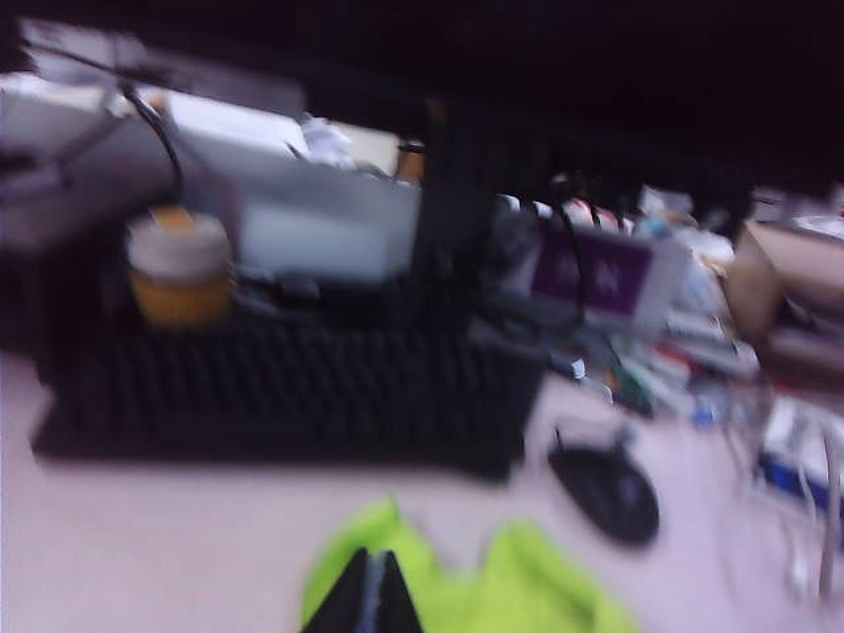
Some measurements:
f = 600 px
(1) Depth reading at the rag at x=528, y=595? Write numbers in words.
Solution: thirty-six centimetres
(2) Compute the lateral displacement of the rag at x=528, y=595 from the center of the fingertips. Write numbers in words.
Solution: six centimetres to the right
(3) In the tool frame, what's the up-or-down component of the offset to the rag at x=528, y=595 from the tool axis? Write numbers in words.
Solution: twenty-four centimetres down
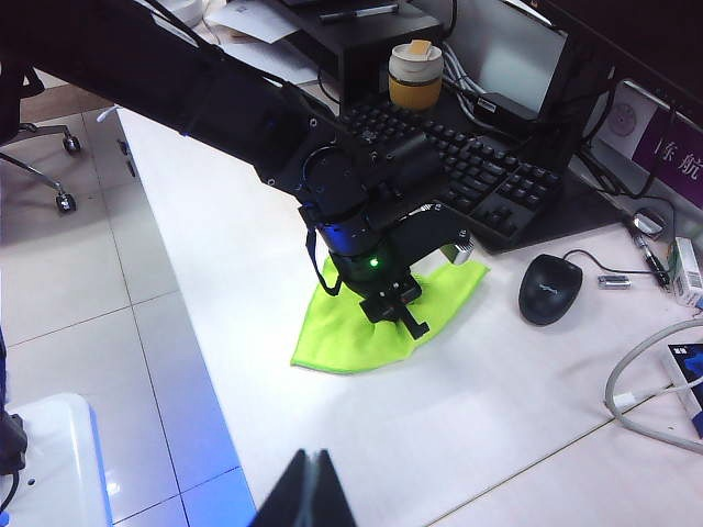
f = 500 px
(4) Depth reading at the rag at x=352, y=342? Write numbers in words.
Solution: fifty-four centimetres
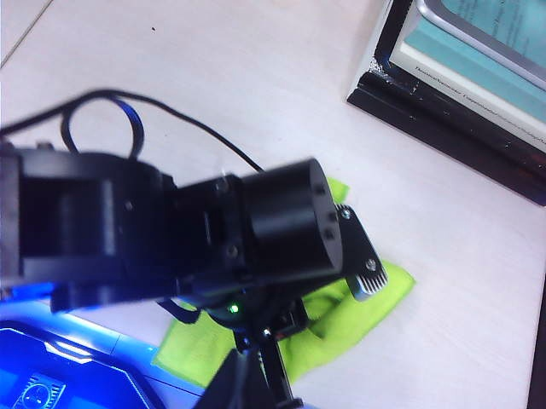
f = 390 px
(5) Depth reading at the rag at x=354, y=318? Write numbers in words.
Solution: thirty-five centimetres
